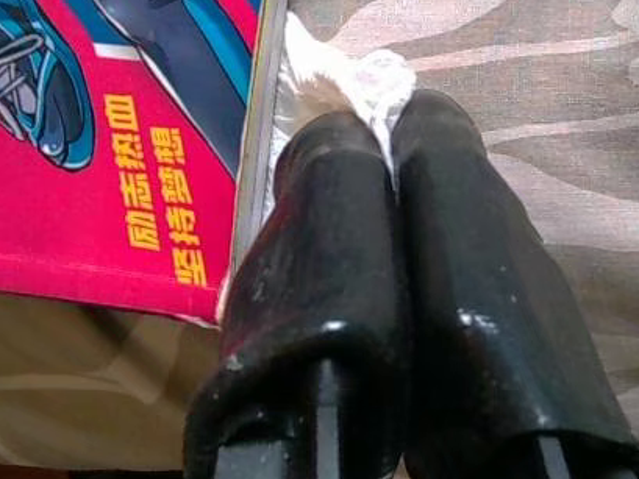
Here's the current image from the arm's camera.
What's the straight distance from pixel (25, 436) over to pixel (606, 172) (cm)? 15.5 cm
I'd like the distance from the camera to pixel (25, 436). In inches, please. 6.7 in
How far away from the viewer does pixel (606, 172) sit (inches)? 4.4 in
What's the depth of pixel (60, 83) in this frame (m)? 0.123 m
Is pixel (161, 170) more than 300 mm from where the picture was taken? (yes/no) no
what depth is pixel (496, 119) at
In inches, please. 4.4 in
